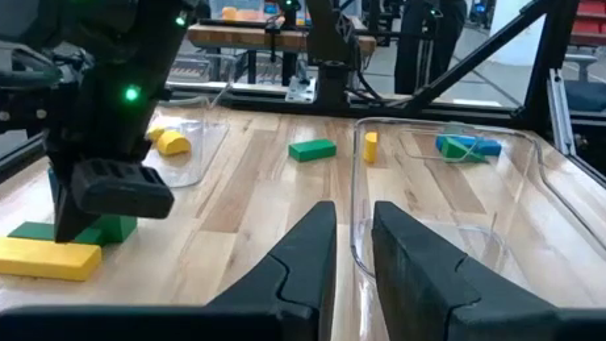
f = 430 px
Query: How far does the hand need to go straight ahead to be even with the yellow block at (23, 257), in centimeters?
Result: 18.1 centimeters
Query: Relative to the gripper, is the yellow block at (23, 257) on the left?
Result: yes
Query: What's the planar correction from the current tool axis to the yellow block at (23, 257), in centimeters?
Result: left: 24.1 centimeters; down: 13.6 centimeters
